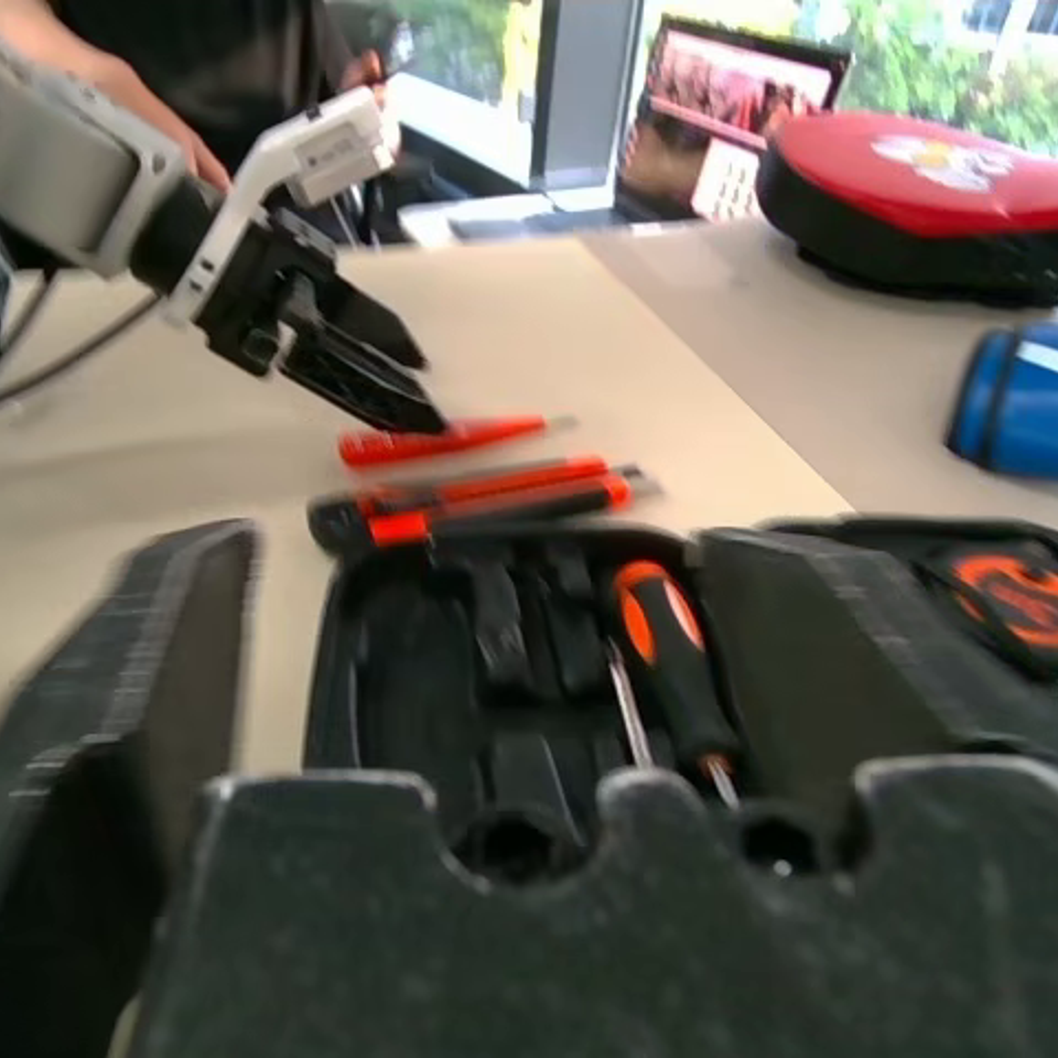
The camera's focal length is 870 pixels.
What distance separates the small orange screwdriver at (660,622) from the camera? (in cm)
28.1 centimeters

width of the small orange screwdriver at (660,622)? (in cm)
2.0 centimeters

